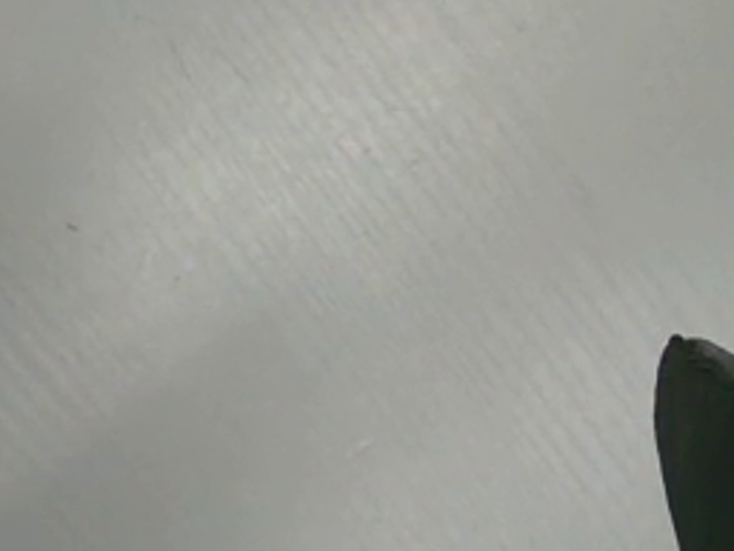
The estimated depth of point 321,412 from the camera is 31.4 cm.
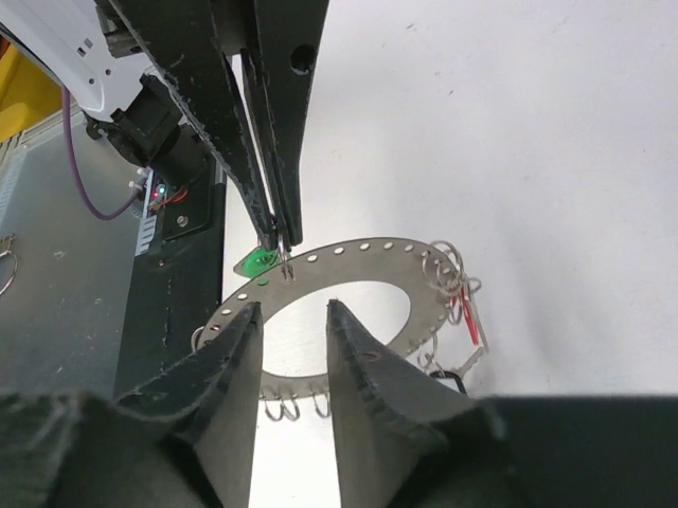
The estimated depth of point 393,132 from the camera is 48.6 cm.
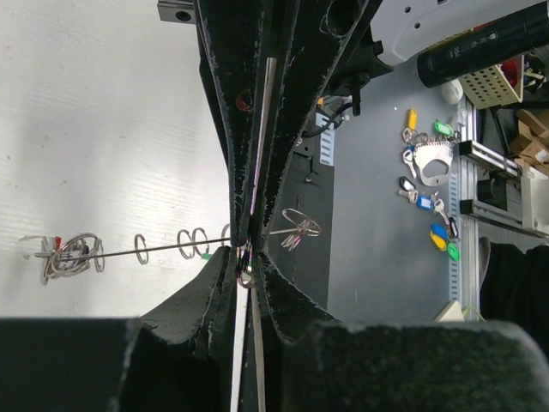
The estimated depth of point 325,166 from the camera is 54.3 cm.
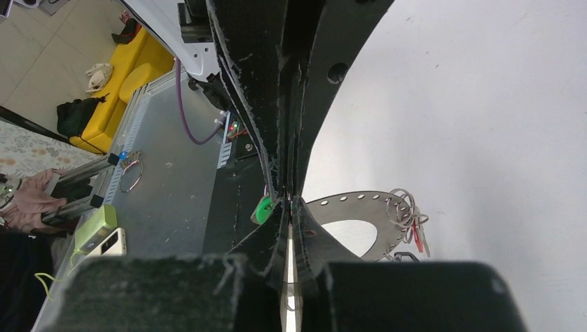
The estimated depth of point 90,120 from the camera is 229.3 cm.
